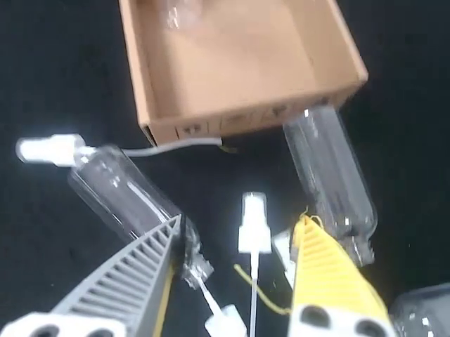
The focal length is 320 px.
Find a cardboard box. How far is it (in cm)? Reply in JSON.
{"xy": [239, 63], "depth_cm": 28.0}
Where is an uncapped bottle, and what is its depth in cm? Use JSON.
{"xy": [124, 190], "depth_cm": 20.9}
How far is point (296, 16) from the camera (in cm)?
29.0
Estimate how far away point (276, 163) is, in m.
0.25
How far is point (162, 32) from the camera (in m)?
0.29
